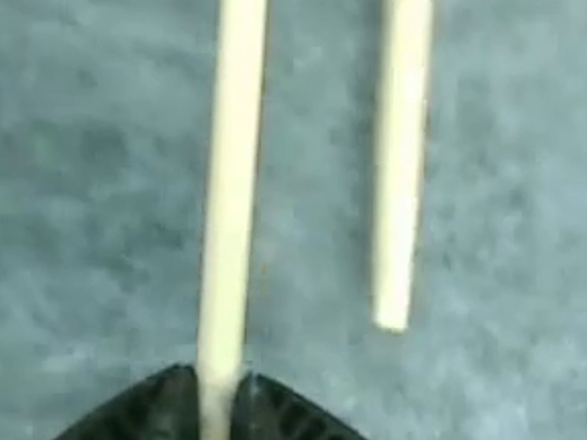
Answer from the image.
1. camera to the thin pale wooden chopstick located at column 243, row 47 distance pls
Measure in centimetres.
13.6cm.
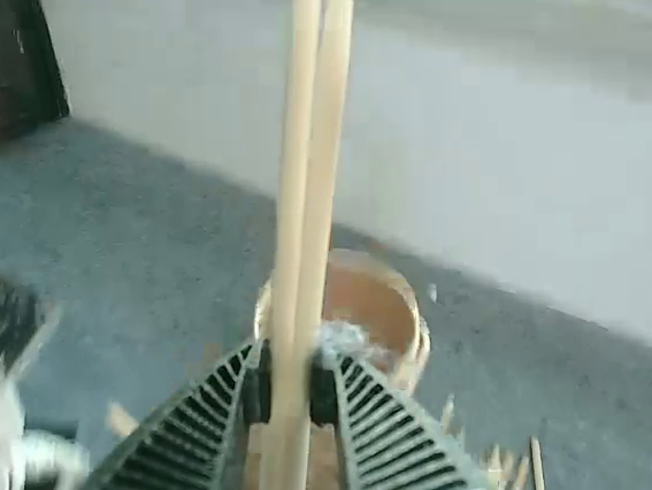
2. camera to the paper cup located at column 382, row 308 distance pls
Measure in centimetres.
26.6cm.
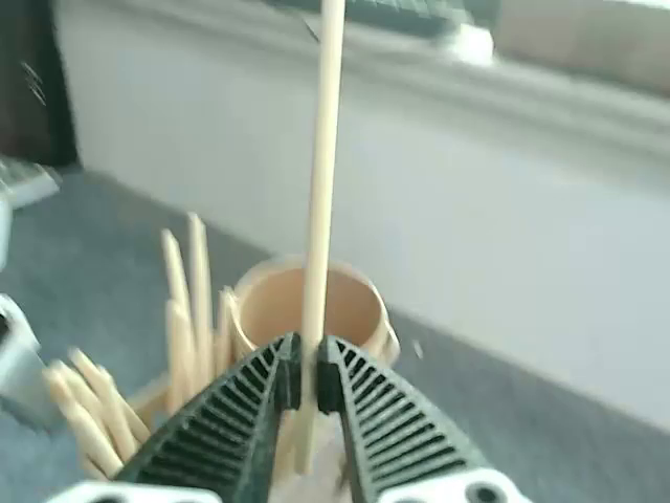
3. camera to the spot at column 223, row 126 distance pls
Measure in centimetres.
55.2cm.
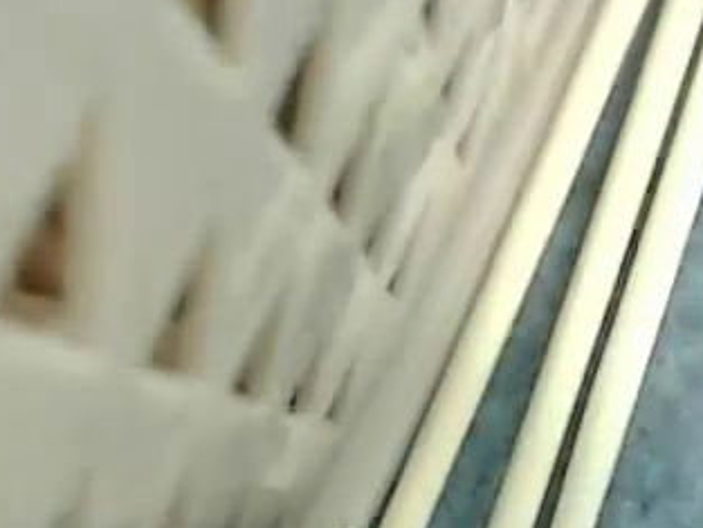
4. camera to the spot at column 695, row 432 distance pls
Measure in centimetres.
13.6cm.
